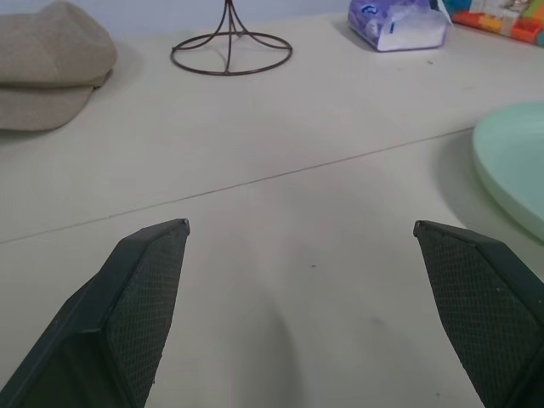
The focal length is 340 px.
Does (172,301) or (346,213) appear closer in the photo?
(172,301)

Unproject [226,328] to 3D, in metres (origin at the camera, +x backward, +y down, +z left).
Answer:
(-0.158, 0.059, 0.022)

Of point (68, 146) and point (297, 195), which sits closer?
point (297, 195)

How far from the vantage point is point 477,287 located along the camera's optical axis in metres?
0.072

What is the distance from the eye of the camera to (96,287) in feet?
0.207

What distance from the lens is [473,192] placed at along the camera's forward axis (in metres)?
0.229

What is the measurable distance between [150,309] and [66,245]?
16.4 cm

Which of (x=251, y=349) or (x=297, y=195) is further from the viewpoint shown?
(x=297, y=195)

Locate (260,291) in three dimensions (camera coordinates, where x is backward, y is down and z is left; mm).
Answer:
(-174, 45, 6)

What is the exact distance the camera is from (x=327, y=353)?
0.147 m

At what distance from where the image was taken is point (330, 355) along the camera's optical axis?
0.478 feet

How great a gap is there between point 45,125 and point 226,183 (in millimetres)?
193

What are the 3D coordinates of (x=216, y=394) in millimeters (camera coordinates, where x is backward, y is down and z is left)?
(-135, 78, 23)

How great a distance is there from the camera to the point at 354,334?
151 millimetres

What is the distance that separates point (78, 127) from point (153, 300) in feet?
0.965

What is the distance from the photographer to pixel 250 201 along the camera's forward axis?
227mm

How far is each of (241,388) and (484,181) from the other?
19.3 centimetres

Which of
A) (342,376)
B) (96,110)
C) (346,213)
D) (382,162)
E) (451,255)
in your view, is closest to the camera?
(451,255)

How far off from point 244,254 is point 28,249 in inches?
5.18

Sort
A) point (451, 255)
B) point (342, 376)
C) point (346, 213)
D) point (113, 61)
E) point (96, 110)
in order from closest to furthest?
point (451, 255) < point (342, 376) < point (346, 213) < point (96, 110) < point (113, 61)

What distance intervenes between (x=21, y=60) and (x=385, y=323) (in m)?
0.369

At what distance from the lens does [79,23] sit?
1.171 ft

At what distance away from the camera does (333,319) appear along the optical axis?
0.159m
